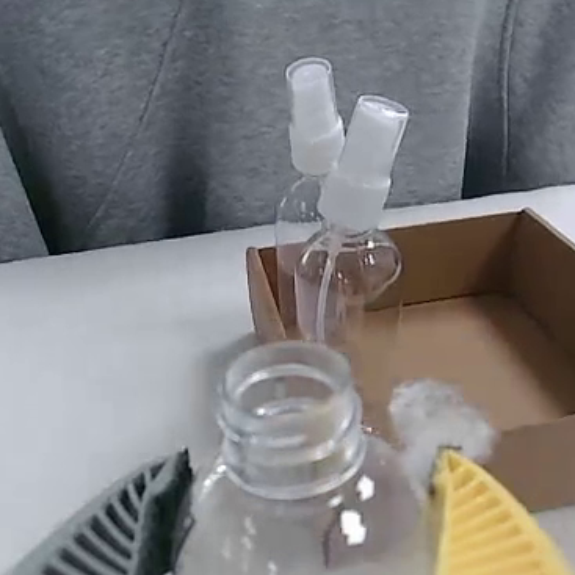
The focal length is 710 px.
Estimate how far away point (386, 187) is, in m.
0.242
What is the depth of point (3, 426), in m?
0.331
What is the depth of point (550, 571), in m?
0.094
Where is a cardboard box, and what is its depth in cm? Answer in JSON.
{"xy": [505, 289], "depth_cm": 39.2}
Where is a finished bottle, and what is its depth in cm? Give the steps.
Position in the image: (348, 271)
Edges: (298, 259), (402, 263)
Size in pixels = sqrt((402 - 298)^2 + (263 - 259)^2) = 104 px
True size: about 3.9 cm
Distance from the camera = focal length * true size / size in pixels = 710 * 3.9 / 104 = 26.6 cm
